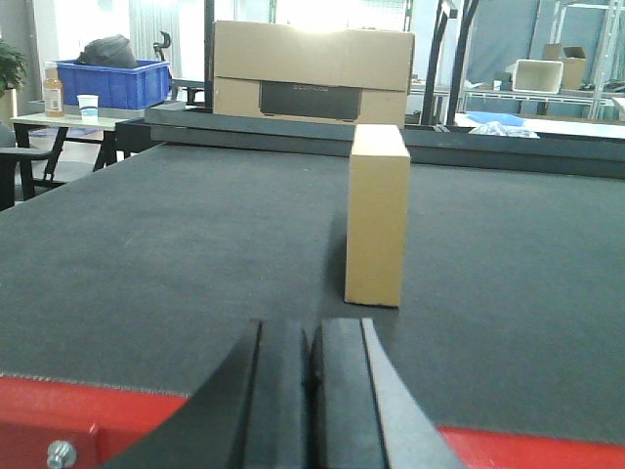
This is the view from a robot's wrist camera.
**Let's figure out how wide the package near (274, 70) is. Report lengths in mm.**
It's about 198 millimeters across.

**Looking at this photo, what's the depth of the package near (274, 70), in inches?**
44.7 inches.

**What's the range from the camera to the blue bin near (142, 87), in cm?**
I'd estimate 187.2 centimeters.

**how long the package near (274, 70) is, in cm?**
About 45.7 centimeters, I think.

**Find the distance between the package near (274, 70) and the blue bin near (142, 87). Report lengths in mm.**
The distance is about 937 millimeters.

